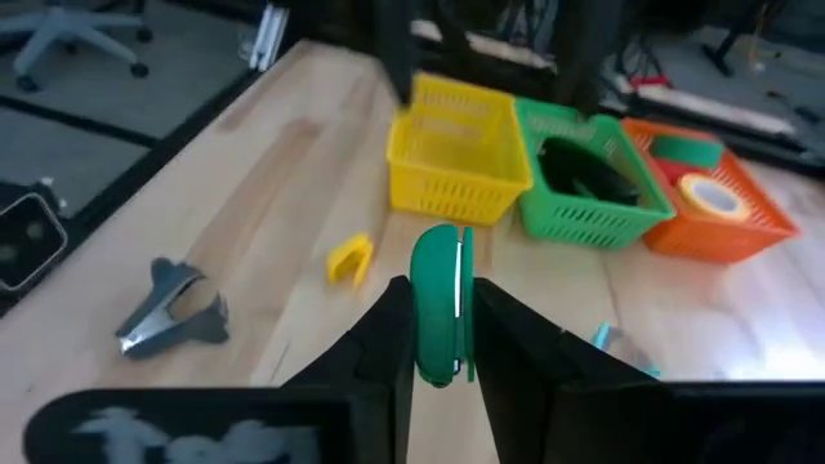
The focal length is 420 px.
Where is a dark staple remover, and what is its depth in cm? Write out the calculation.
Pixel: (150, 333)
Opposite edges: (159, 258), (176, 344)
Apparent size = sqrt((176 - 159)**2 + (344 - 258)**2) = 88 px
Actual size ~ 4.9 cm
Depth = focal length * actual size / apparent size = 420 * 4.9 / 88 = 23.4 cm
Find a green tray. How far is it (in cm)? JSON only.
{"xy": [565, 218], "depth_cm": 33.1}
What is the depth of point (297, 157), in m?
0.371
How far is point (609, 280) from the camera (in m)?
0.338
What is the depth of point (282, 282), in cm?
27.7
